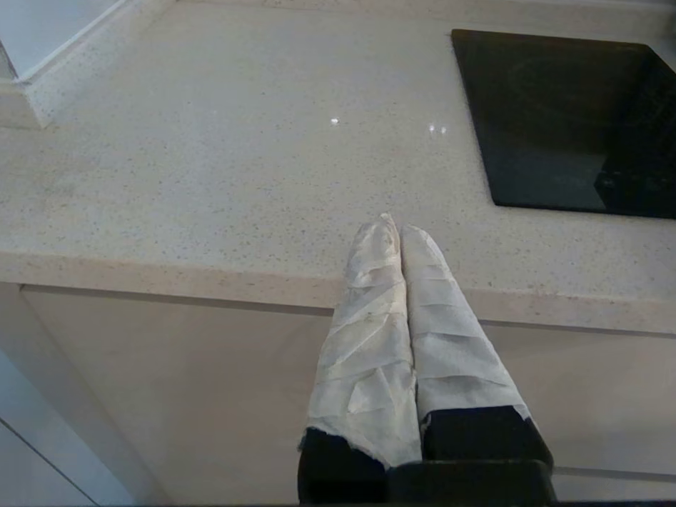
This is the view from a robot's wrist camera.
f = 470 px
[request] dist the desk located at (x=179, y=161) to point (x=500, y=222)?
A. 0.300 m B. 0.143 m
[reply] A
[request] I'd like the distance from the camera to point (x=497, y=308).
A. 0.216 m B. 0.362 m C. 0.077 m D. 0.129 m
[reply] B
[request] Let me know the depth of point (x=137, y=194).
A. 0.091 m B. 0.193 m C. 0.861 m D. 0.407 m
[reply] D
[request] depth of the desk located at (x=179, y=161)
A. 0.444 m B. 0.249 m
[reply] A
